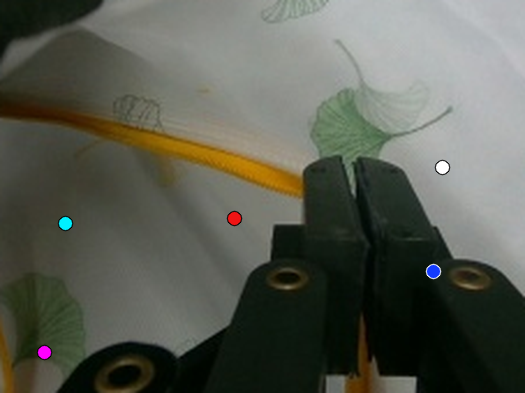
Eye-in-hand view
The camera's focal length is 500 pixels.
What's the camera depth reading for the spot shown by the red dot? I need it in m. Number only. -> 0.218
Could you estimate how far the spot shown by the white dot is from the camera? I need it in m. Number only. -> 0.206
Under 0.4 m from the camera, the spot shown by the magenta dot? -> yes
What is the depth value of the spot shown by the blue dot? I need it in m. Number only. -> 0.072
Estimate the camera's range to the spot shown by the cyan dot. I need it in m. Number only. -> 0.234
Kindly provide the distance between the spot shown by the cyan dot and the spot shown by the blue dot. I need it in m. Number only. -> 0.198
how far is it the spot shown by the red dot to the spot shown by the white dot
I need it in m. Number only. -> 0.091
